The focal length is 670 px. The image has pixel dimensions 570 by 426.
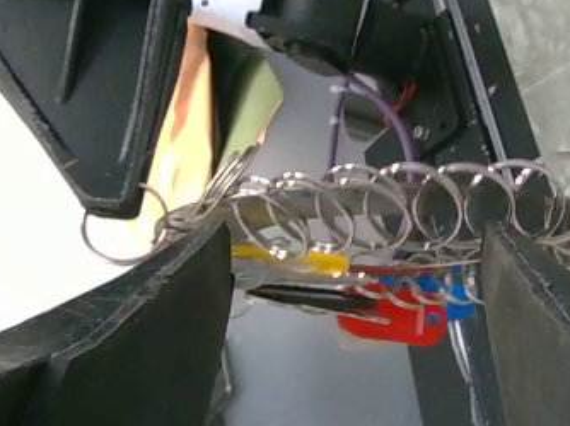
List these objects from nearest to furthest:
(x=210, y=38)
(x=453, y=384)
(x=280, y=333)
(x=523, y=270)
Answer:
(x=523, y=270), (x=453, y=384), (x=280, y=333), (x=210, y=38)

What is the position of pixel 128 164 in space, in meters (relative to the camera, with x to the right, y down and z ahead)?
(-0.041, -0.013, 0.186)

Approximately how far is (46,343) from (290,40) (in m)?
0.414

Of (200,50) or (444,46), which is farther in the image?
(200,50)

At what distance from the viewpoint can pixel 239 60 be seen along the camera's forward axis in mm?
834

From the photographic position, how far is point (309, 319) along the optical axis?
629 millimetres

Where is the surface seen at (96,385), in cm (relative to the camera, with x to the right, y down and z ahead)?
(-2.1, 2.0, 8.3)

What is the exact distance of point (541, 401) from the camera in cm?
9.0

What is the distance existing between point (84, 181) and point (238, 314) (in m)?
0.580

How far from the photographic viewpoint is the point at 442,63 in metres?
0.521

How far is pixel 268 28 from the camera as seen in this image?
47.4 centimetres

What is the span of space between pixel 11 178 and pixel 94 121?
1779mm

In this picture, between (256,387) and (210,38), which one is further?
(210,38)

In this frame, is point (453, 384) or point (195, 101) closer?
point (453, 384)

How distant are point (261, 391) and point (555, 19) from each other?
44.3cm

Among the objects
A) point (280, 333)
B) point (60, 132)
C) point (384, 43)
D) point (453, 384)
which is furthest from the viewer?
point (280, 333)

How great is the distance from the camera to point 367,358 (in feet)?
1.801

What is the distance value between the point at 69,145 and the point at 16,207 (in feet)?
5.486

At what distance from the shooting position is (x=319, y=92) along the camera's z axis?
2.257 ft

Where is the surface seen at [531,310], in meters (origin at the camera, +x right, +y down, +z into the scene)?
(0.035, 0.014, 0.094)

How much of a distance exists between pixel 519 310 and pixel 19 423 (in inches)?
2.77

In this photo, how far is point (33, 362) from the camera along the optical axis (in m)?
0.078

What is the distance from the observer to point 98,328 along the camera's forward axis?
92 millimetres
